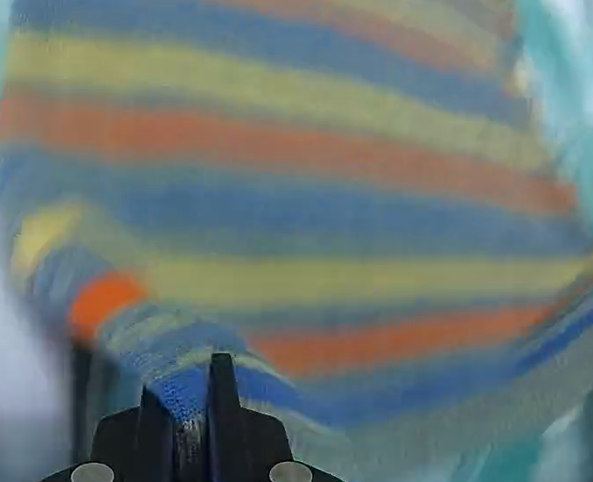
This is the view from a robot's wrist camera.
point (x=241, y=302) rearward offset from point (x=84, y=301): 3.5 cm.
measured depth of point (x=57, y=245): 15.1 cm.
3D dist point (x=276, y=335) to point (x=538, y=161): 24.2 cm.
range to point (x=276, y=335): 18.8 cm.
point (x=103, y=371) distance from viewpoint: 15.3 cm.
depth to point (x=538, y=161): 33.7 cm.
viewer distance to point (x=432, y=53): 30.3 cm.
